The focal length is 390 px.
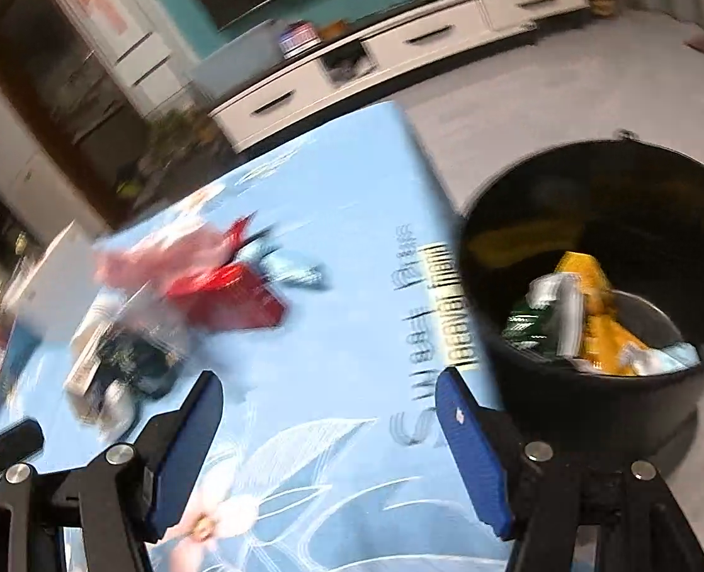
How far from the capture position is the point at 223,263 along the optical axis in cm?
34.4

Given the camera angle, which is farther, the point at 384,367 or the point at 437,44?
the point at 437,44

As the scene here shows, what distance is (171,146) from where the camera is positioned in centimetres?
191.1

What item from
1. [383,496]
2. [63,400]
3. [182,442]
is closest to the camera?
[182,442]

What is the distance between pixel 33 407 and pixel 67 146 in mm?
2817

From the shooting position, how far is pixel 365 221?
1.118 ft

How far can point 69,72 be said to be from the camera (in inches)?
89.48

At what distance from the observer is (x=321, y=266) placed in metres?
0.32

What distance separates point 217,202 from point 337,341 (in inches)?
15.22

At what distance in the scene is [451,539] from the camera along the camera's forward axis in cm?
14.5

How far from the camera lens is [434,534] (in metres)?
0.15

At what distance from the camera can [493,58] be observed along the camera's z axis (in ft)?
5.10

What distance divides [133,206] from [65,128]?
3.053 ft

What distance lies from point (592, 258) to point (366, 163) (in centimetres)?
26.1

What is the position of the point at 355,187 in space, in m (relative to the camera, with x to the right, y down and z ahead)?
(0.004, -0.100, 0.390)

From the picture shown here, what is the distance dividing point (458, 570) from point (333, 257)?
0.25 metres

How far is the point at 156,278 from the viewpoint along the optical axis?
319 millimetres

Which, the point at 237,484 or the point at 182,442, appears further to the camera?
the point at 237,484

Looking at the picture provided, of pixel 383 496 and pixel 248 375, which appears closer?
pixel 383 496

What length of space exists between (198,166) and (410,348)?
5.877ft

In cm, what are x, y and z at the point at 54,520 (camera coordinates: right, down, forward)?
(-6.5, 5.3, 5.5)

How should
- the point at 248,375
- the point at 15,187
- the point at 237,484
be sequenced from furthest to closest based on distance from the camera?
1. the point at 15,187
2. the point at 248,375
3. the point at 237,484

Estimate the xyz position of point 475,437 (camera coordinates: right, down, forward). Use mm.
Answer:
(30, 37, 86)
